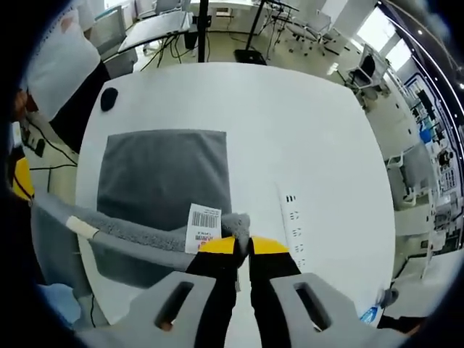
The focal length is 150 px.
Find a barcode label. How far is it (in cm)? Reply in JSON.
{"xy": [204, 220], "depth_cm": 13.3}
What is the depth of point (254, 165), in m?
0.355
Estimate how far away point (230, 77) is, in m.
0.431
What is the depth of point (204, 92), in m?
0.394
